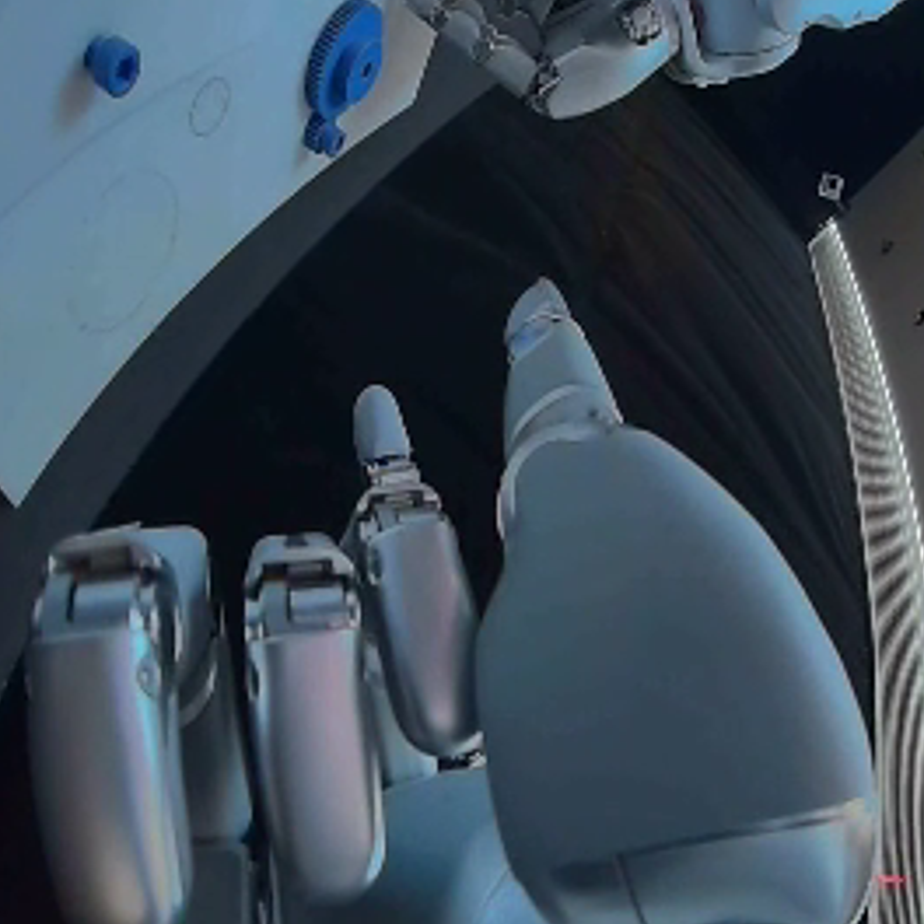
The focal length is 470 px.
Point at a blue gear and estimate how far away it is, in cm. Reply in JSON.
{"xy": [341, 50], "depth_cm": 20.5}
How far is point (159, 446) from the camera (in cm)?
26.8
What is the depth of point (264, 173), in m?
0.228
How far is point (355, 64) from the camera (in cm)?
21.4
